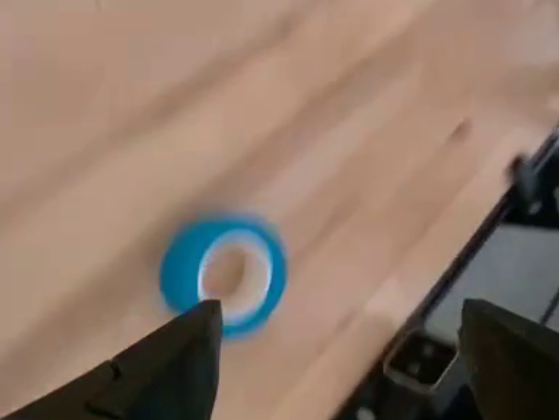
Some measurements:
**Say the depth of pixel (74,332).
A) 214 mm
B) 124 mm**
A)

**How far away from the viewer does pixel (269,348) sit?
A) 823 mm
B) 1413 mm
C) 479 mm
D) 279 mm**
D)

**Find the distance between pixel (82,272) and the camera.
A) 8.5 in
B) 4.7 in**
A)

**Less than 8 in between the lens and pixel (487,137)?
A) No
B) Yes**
A)

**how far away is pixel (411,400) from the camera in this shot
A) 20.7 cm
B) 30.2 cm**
B)

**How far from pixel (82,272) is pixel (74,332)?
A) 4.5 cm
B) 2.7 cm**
B)

